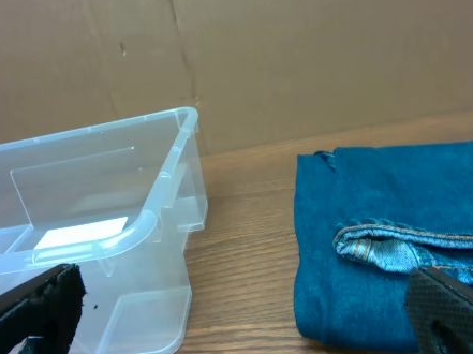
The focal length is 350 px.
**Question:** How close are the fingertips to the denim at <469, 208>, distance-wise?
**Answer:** Roughly 29.5 centimetres

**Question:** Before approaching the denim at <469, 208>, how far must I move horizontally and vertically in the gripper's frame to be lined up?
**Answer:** 20.1 centimetres to the right, then 9.7 centimetres down

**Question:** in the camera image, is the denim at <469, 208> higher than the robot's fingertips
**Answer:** Yes

